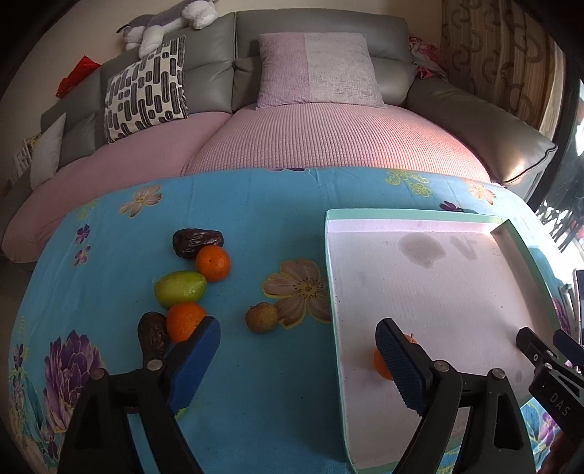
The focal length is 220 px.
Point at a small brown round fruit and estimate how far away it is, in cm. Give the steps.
Location: (260, 316)
Endpoints: (247, 325), (277, 310)
Size in pixels = √((277 − 247)² + (325 − 310)²) = 34 px
Real size ≈ 2.7 cm
Depth = focal length × real size ÷ size in pixels = 220 × 2.7 ÷ 34 = 17.5 cm
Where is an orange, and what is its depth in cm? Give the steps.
Location: (211, 262)
Endpoints: (202, 274), (225, 250)
Size in pixels = √((225 − 202)² + (274 − 250)²) = 33 px
Real size ≈ 3.2 cm
Depth = focal length × real size ÷ size in pixels = 220 × 3.2 ÷ 33 = 21.3 cm
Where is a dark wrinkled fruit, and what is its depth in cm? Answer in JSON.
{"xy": [187, 241], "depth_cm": 20.9}
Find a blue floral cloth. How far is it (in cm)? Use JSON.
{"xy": [264, 407], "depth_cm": 14.1}
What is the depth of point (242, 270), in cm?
22.2
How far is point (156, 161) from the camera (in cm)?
42.6
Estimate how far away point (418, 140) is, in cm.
40.6
